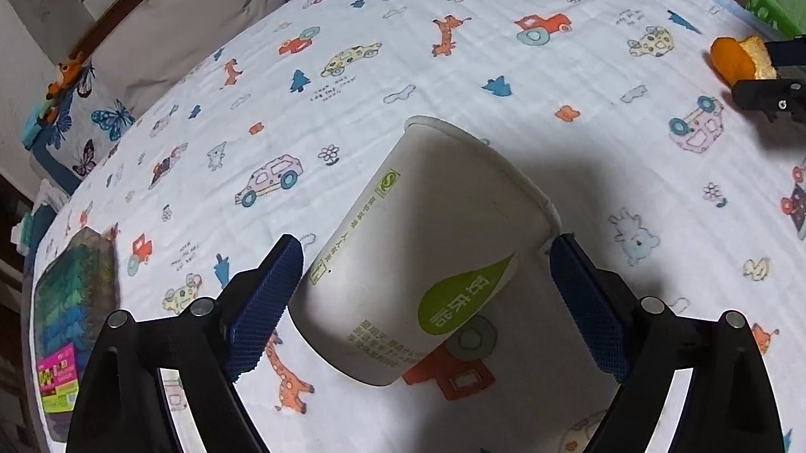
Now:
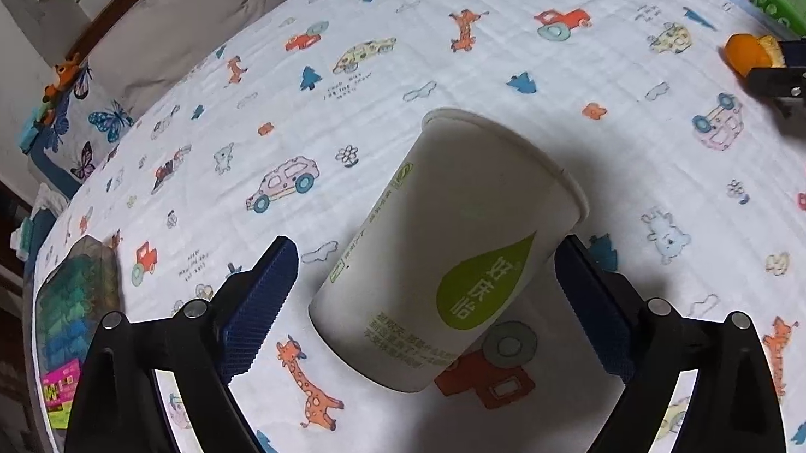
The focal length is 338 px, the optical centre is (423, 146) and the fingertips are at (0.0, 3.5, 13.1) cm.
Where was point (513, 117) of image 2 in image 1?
[485, 119]
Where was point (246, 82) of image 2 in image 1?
[241, 83]
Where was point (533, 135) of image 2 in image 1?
[503, 137]
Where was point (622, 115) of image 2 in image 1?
[595, 117]
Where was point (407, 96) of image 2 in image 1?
[387, 99]
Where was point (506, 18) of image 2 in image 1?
[487, 24]
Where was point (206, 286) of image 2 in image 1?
[195, 275]
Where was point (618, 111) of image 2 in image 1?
[591, 113]
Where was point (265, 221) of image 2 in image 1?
[251, 215]
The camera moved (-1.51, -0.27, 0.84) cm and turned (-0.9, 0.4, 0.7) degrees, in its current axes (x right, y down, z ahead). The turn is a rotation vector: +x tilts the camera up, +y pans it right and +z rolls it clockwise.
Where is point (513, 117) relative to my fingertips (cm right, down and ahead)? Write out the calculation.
Same point in image 1: (485, 119)
Lens distortion: small
Without the rotation = (485, 119) rotated by (0.9, -0.4, -0.7) degrees = (482, 113)
Parallax in x = 482 - 513 = -31 px
Pixels from centre = 482 - 423 = 59 px
Depth = (focal length * move right - pixels from centre * move ahead) / parallax = (338 * (-1.51) - 59 * 0.84) / (-31) = (-510.38 - 49.56) / (-31) = -559.94 / (-31) = 18.1 cm
Right of the camera = (x - centre x) * depth / focal length = (513 - 423) * 18.1 / 338 = 4.8 cm
Down from the camera = (y - centre y) * depth / focal length = (117 - 146) * 18.1 / 338 = -1.6 cm
Offset = (right, down, depth) - fingertips = (4.8, -1.6, 18.1) - (0.0, 3.5, 13.1) = (4.8, -5.1, 5.0) cm
Between the fingers? no
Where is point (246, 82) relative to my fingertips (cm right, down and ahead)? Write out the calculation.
Same point in image 1: (241, 83)
Lens distortion: too large to triangulate
Depth by eye: about 27.1 cm
Right of the camera: about -16.0 cm
Down from the camera: about -5.9 cm
Offset = (right, down, depth) - fingertips = (-16.0, -5.9, 27.1) - (0.0, 3.5, 13.1) = (-16.0, -9.4, 14.0) cm
Between the fingers? no
